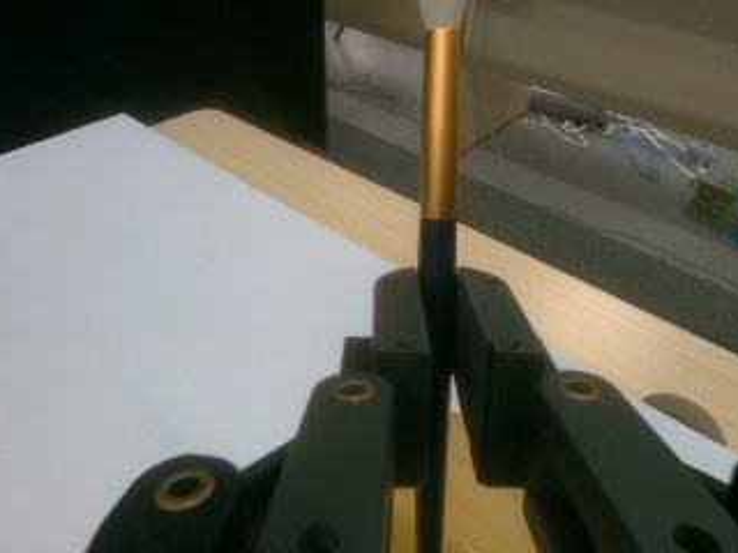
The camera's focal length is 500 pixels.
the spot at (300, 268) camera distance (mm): 346
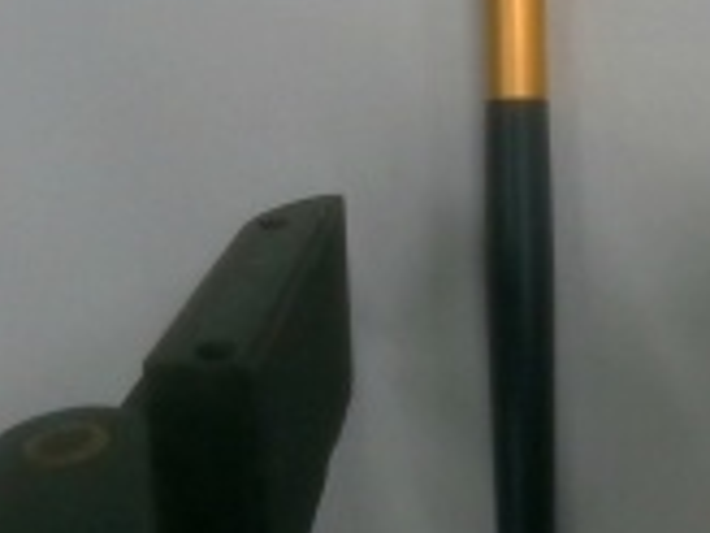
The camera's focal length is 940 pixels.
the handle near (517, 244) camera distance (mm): 110
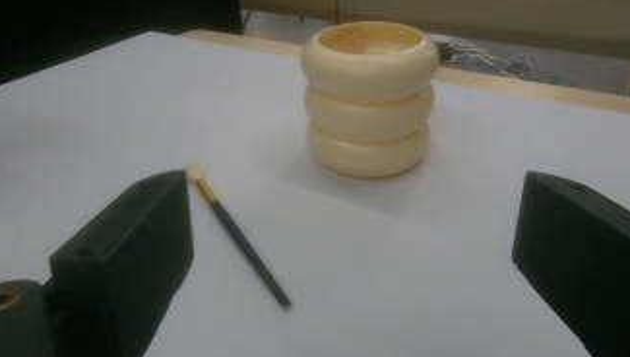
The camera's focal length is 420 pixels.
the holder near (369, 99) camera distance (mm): 290
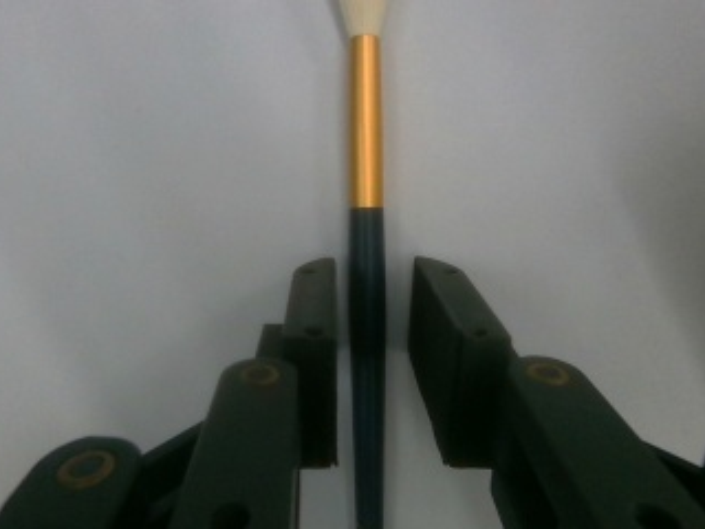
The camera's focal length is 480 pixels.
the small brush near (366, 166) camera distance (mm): 88
